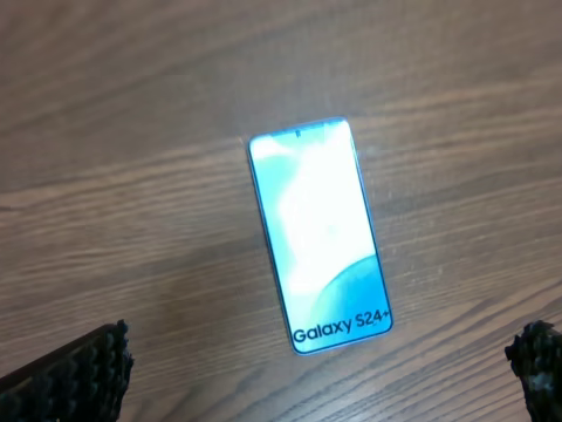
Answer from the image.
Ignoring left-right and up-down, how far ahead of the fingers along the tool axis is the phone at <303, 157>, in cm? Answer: ~19.3 cm.
